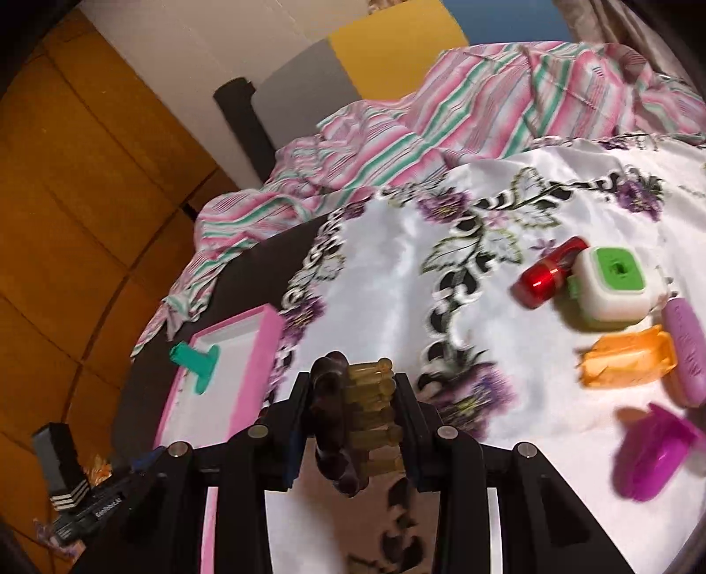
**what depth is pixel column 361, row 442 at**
84 millimeters

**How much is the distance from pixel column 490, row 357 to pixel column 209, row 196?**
1378 millimeters

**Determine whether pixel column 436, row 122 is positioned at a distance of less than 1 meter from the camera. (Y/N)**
Y

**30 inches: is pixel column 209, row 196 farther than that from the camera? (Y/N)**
Y

